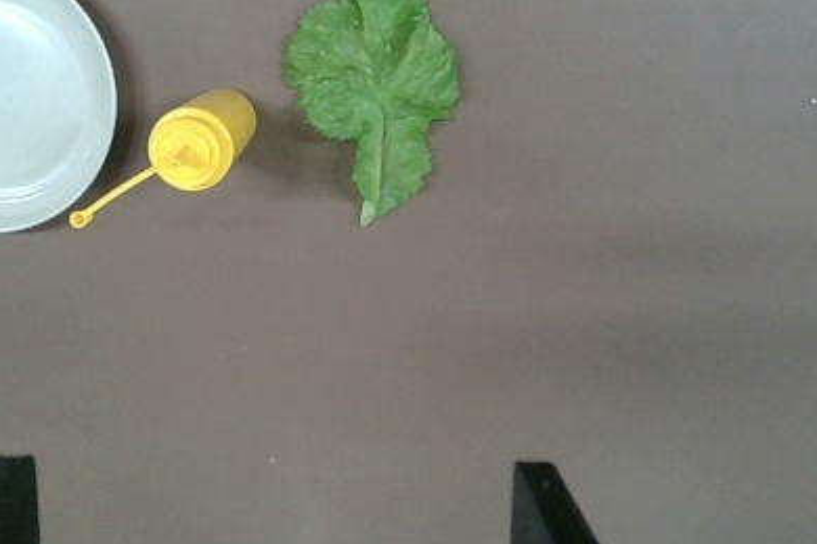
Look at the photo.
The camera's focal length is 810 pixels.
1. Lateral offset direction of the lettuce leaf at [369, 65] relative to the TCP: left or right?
Right!
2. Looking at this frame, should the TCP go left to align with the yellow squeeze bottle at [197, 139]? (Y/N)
Y
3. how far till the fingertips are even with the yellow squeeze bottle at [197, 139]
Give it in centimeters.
The yellow squeeze bottle at [197, 139] is 28.3 centimeters ahead.
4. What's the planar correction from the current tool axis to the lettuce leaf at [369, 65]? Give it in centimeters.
The sideways and vertical offset from the gripper's axis to the lettuce leaf at [369, 65] is 3.8 centimeters right and 9.6 centimeters up.
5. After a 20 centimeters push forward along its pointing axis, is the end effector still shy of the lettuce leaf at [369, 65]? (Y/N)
Y
